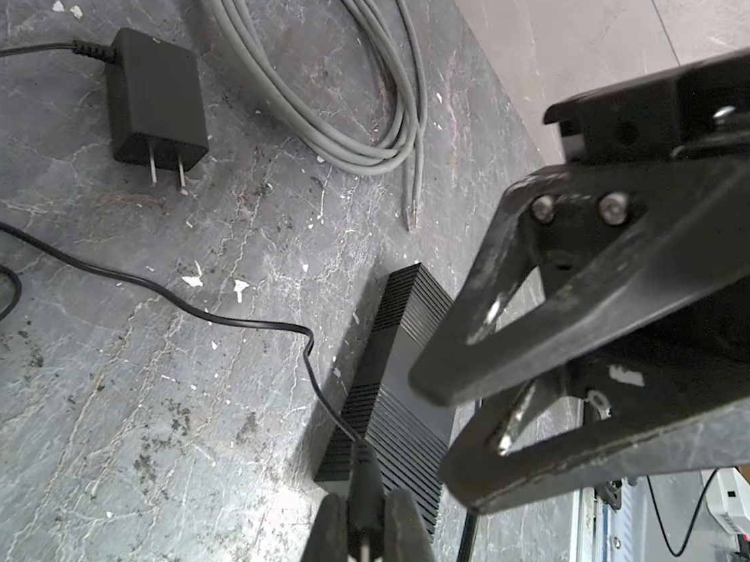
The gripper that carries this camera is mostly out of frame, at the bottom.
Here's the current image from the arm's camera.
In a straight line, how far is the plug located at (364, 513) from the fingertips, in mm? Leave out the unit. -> 16
